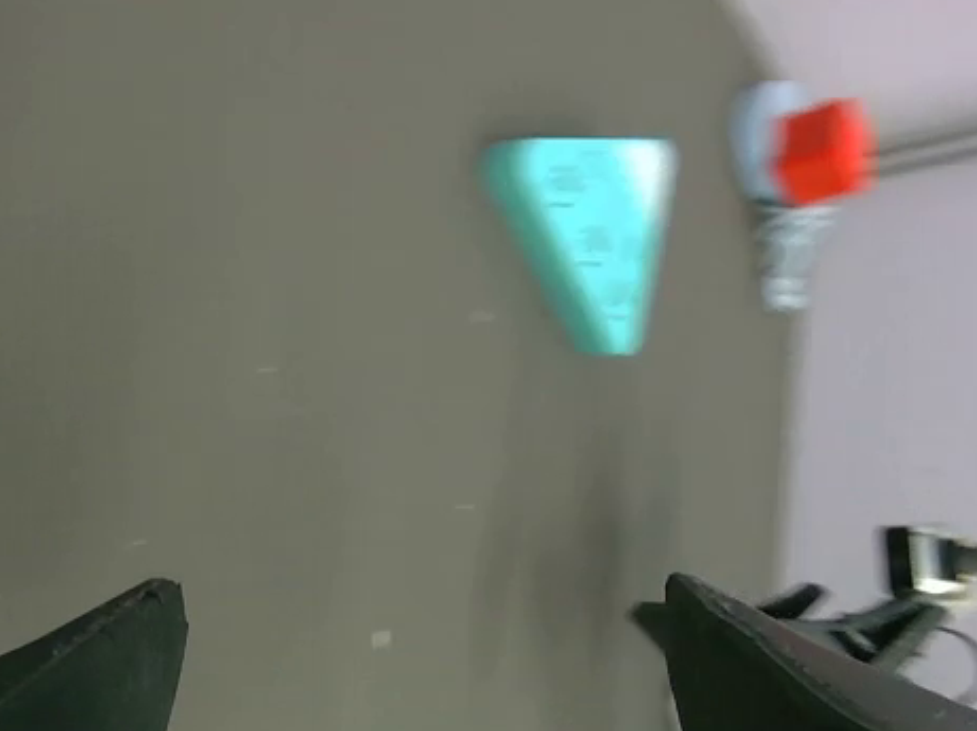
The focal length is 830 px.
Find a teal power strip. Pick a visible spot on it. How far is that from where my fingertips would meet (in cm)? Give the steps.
Where the fingertips would meet: at (420, 595), depth ≈ 14.9 cm
Teal power strip: at (581, 200), depth ≈ 47.7 cm
Forward = object depth − fingertip depth = 47.7 − 14.9 = 32.8 cm
Right of the fingertips ≈ 9.5 cm
Down from the fingertips ≈ -18.6 cm
Total distance = √(forward² + right² + down²) = √(32.8² + 9.5² + (-18.6)²) = 38.9 cm
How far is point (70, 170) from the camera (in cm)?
28.9
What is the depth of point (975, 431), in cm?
78.3
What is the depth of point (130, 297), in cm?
30.7
